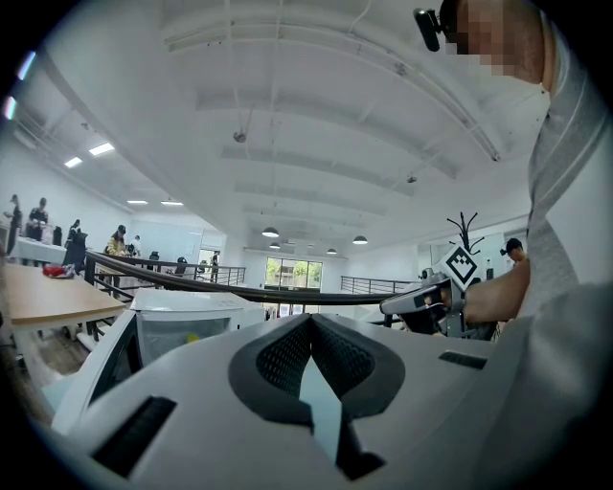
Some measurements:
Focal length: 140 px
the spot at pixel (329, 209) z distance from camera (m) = 4.8
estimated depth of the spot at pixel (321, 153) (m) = 2.9
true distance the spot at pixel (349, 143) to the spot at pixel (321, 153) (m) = 0.7
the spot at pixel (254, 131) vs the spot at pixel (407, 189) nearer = spot at pixel (254, 131)
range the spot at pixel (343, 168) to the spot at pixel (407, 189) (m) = 2.1
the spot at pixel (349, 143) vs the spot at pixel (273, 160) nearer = spot at pixel (349, 143)
